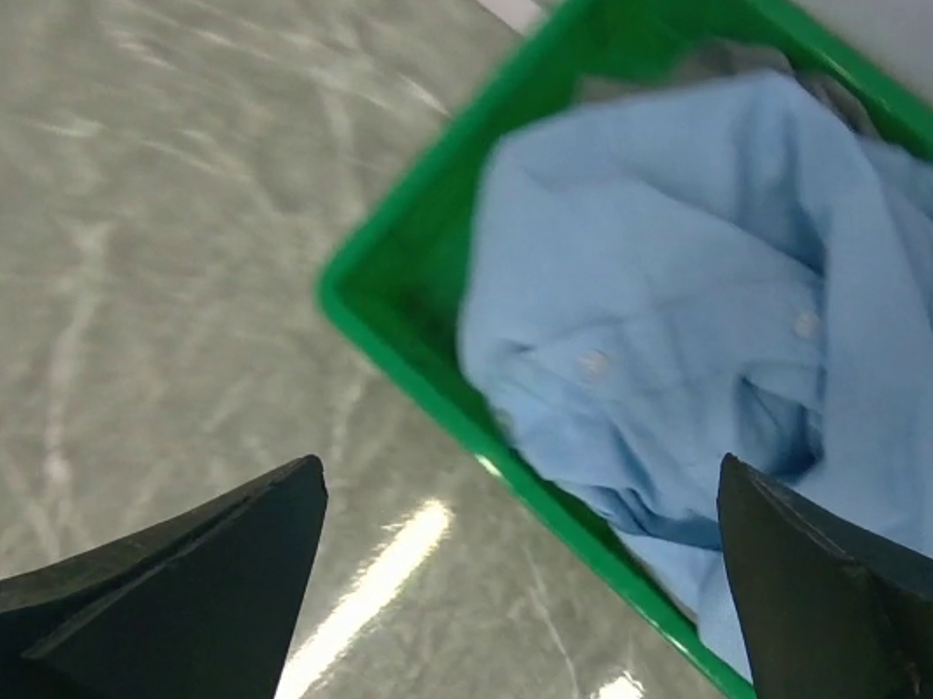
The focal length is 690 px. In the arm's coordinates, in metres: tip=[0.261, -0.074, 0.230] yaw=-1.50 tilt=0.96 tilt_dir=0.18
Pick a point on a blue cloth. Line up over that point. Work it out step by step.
Blue cloth: pixel (715, 273)
Going straight down, the gripper lands at: (585, 461)
Offset right in the image ~ 0.051 m
Offset up in the image ~ 0.072 m
Image right, in the arm's axes = (cos(yaw), sin(yaw)) = (cos(-1.50), sin(-1.50)) = (0.071, -0.997)
Image up, in the arm's axes = (-sin(yaw), cos(yaw)) = (0.997, 0.071)
Move = offset right * image right + offset up * image up = 0.051 * (0.071, -0.997) + 0.072 * (0.997, 0.071) = (0.075, -0.046) m
Target = tip + move = (0.261, -0.074) + (0.075, -0.046) = (0.336, -0.120) m
Length of the move = sqrt(0.075**2 + (-0.046)**2) = 0.088 m
Lined up before the move (within 0.02 m)? 0.088 >= 0.02, so no
